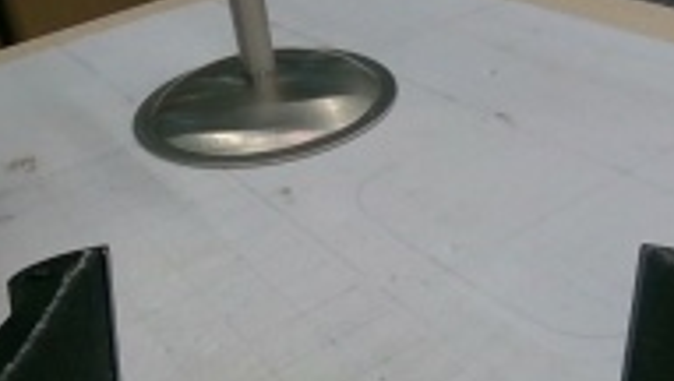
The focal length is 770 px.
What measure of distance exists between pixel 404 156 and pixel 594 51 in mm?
153

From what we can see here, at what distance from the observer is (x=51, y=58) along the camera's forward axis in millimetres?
551

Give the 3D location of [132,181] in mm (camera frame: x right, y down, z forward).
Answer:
(-103, -4, 380)

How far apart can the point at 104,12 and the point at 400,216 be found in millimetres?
1717

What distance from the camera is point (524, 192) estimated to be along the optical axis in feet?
1.092

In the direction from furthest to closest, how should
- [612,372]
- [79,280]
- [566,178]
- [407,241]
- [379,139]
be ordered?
[379,139], [566,178], [407,241], [612,372], [79,280]

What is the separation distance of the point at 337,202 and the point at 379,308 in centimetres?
7.7

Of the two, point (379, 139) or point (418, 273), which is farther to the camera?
point (379, 139)

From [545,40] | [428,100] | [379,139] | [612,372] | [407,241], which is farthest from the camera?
[545,40]

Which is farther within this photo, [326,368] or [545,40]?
[545,40]

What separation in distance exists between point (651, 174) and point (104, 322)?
0.944 feet

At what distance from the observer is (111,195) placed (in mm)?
371

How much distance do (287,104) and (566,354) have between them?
0.721 feet

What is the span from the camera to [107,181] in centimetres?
38.3

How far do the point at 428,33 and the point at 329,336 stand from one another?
0.946 feet

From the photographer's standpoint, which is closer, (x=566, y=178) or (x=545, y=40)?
(x=566, y=178)

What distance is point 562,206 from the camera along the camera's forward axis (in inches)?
12.63

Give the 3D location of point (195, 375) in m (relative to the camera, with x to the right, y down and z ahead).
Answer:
(-0.049, 0.064, 0.256)

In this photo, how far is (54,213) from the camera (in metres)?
0.361

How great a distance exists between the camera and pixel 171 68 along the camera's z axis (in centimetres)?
50.7

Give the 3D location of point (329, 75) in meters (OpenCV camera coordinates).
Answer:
(-0.005, -0.064, 0.441)

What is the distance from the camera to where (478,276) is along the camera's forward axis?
287 mm

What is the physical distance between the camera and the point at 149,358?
26.7 centimetres
